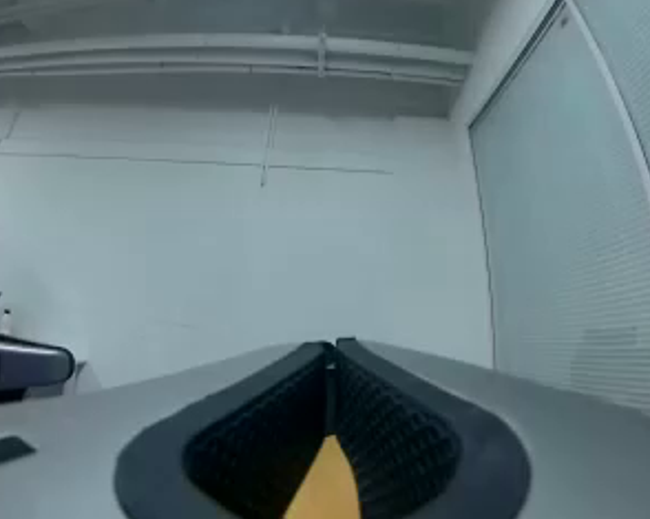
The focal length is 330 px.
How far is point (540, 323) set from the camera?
4.414ft

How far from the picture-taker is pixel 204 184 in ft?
7.180

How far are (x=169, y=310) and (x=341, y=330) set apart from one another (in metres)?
1.054

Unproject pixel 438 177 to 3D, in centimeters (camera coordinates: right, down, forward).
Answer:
(80.7, -55.7, 222.9)

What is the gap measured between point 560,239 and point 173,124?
257.7 centimetres

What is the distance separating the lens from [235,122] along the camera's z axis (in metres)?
2.310

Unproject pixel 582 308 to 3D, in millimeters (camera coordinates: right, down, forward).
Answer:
(944, 222, 1082)

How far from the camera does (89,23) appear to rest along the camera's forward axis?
2.135 m

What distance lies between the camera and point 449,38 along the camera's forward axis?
6.933ft

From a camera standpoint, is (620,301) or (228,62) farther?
(228,62)

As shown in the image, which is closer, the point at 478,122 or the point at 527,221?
the point at 527,221

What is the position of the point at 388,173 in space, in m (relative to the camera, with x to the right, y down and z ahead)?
(0.442, -0.590, 2.242)

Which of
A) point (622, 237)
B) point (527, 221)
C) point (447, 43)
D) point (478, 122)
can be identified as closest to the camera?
point (622, 237)

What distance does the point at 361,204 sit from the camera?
7.178ft

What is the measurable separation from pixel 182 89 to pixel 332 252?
1.813m

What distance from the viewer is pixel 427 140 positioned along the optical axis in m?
2.306

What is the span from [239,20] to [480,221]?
8.110 ft

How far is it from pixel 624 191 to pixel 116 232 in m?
2.695

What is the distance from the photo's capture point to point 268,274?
2.071m

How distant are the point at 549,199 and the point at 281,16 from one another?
243.2 centimetres

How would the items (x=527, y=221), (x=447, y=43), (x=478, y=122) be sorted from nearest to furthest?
(x=527, y=221)
(x=478, y=122)
(x=447, y=43)

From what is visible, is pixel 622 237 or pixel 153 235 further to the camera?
pixel 153 235

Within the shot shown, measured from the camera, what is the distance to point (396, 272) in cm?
208.1
